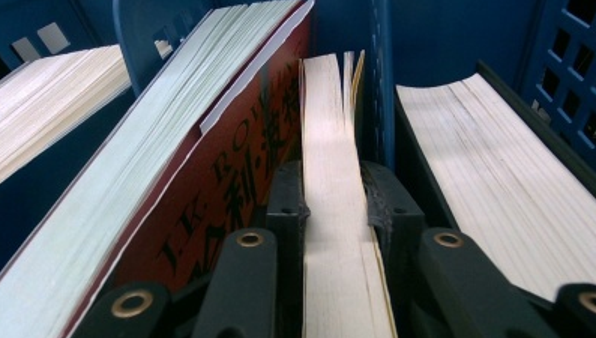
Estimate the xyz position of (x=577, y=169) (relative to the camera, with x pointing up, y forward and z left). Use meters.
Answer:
(0.000, 0.090, -0.078)

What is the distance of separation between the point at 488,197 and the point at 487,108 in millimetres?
46

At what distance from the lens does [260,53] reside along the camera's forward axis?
0.386ft

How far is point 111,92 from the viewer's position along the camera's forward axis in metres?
0.114

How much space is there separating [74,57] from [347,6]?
13.3 centimetres

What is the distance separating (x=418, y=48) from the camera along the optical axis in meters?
0.178

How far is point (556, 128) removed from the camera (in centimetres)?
15.1

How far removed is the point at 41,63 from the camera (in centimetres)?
14.8

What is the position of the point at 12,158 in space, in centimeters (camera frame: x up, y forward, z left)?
(0.3, 8.9, 7.8)

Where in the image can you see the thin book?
(337, 137)

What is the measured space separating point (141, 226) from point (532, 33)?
0.196 m

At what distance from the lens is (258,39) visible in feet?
0.410

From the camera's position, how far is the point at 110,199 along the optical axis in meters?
0.068

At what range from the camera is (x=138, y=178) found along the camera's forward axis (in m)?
0.072

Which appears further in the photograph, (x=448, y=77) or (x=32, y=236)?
(x=448, y=77)

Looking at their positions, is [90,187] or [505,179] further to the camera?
[505,179]

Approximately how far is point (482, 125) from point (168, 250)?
10.8 cm

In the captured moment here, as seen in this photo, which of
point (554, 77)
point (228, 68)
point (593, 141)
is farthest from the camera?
point (554, 77)
